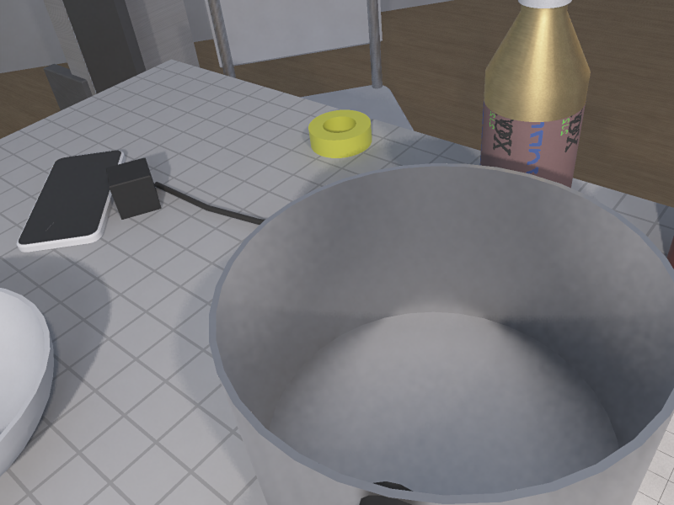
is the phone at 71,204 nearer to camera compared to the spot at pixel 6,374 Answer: No
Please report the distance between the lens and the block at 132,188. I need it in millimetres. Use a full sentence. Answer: Relative to the camera, the block at 132,188 sits at a depth of 526 mm.
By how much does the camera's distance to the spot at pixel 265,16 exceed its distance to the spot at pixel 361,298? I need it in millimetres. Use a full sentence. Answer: Behind the spot at pixel 361,298, at a greater camera distance, sits the spot at pixel 265,16, by 1122 mm.
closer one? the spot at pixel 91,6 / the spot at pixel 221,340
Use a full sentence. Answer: Between the spot at pixel 91,6 and the spot at pixel 221,340, the one that comes first in depth is the spot at pixel 221,340.
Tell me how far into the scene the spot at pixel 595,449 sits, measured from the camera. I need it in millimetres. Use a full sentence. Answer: The spot at pixel 595,449 is at a depth of 326 mm.
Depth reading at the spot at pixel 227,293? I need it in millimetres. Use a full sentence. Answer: Relative to the camera, the spot at pixel 227,293 sits at a depth of 291 mm.
